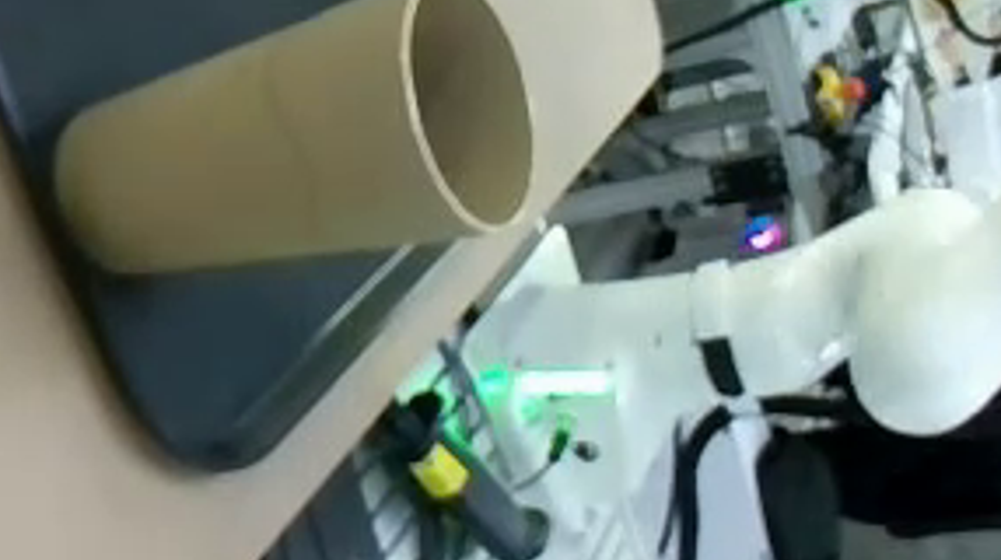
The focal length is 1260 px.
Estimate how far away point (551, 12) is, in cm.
86.9
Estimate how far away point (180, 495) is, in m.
0.464
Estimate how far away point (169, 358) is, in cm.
46.4
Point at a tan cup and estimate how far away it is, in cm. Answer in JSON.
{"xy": [302, 138], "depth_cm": 36.9}
